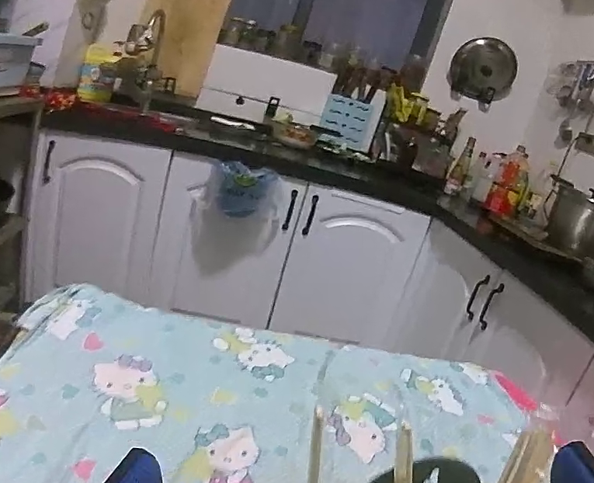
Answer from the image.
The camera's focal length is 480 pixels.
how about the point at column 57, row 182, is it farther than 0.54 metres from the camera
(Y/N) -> Y.
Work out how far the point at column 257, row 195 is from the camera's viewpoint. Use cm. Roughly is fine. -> 134 centimetres.
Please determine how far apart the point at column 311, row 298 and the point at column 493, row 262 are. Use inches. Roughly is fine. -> 24 inches.
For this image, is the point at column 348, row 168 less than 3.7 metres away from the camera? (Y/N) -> Y.
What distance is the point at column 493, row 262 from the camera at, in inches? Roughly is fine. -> 44 inches.
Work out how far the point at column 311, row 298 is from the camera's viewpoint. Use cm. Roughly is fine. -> 152 centimetres.
